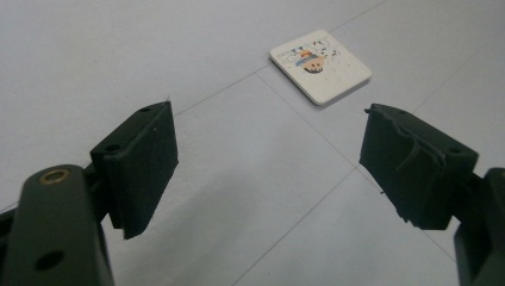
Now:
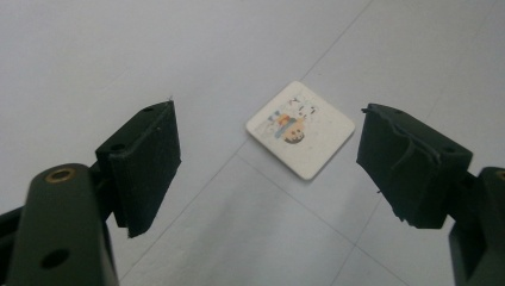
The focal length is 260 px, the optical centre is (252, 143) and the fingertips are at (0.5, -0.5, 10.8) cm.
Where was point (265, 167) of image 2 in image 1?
[280, 88]
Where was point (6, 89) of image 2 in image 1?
out of view
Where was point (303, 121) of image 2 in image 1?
[323, 59]
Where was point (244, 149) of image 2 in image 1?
[264, 71]
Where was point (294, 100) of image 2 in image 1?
[318, 42]
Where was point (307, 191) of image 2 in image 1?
[318, 115]
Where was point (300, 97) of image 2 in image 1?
[324, 41]
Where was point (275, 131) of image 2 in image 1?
[296, 61]
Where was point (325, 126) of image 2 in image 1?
[344, 67]
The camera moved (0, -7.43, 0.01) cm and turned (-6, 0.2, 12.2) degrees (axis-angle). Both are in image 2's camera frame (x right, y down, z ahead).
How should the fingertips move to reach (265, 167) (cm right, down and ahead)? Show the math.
Same point in image 1: (280, 88)
Lens distortion: small
With the camera's turn undone = (280, 88) rotated by (6, -0.2, -12.2) degrees = (264, 54)
Parallax in y = 54 − 167 = -113 px
Pixels from centre = 54 − 143 = -89 px
Depth = (focal length × move down − pixels from centre × move ahead) / parallax = (260 × (-7.43) − (-89) × 0.01) / (-113) = (-1931.8 − (-0.89)) / (-113) = -1930.91 / (-113) = 17.1 cm
Right of the camera = (x − centre x) × depth / focal length = (265 − 252) × 17.1 / 260 = 0.9 cm
Down from the camera = (y − centre y) × depth / focal length = (167 − 143) × 17.1 / 260 = 1.6 cm
Offset = (right, down, depth) − fingertips = (0.9, 1.6, 17.1) − (0.5, -0.5, 10.8) = (0.4, 2.1, 6.3) cm
Would closing now pinch that exact spot? no
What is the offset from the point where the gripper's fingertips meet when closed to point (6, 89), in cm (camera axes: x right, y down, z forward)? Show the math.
Same point in image 1: out of view, so can't triangulate
Estimated depth ≈ 19.6 cm
Right of the camera ≈ -18.8 cm
Down from the camera ≈ -4.1 cm
Offset = (right, down, depth) − fingertips = (-18.8, -4.1, 19.6) − (0.5, -0.5, 10.8) = (-19.3, -3.6, 8.8) cm
Would closing now pinch that exact spot? no
